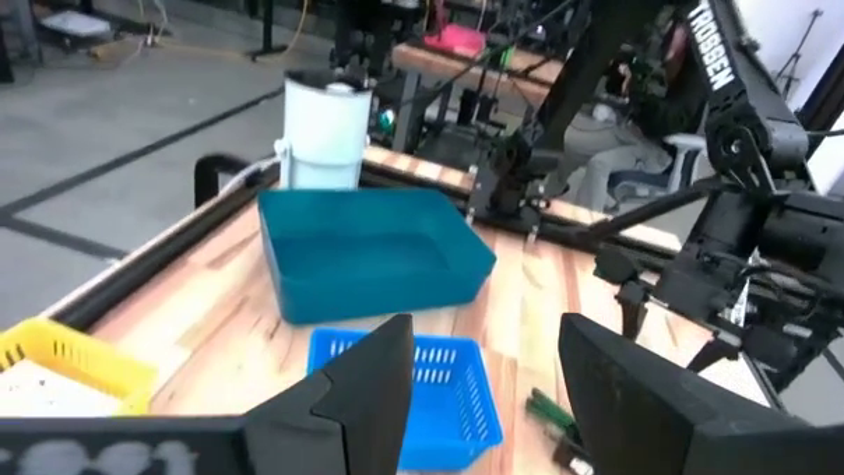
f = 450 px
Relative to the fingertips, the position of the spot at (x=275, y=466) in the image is lower.
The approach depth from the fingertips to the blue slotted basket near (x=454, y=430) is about 236 millimeters.
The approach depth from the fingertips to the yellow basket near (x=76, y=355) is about 195 millimeters.
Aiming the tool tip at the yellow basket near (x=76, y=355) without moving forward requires 294 millimeters left and 131 millimeters down.
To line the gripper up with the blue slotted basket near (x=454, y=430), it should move 7 millimeters left and 234 millimeters down.
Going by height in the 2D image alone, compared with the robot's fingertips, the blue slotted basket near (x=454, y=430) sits lower.
